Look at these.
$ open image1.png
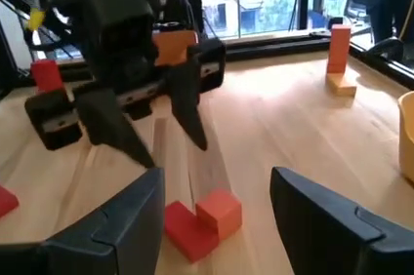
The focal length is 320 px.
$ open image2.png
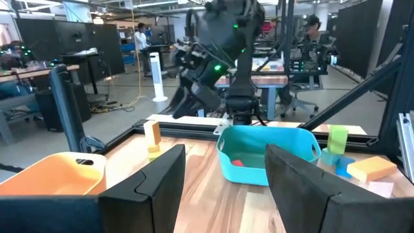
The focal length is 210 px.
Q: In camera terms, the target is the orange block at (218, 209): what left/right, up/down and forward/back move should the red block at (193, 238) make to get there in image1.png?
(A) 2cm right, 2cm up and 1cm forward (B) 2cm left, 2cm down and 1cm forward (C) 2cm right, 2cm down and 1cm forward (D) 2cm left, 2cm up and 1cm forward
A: A
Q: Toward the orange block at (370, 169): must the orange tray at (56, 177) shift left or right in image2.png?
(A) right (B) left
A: A
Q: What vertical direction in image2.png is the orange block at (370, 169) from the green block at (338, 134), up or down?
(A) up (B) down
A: B
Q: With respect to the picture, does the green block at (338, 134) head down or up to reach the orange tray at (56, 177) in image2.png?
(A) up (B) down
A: B
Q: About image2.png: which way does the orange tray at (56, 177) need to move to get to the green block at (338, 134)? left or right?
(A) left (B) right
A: B
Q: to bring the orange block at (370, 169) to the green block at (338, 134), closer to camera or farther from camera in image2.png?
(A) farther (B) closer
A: A
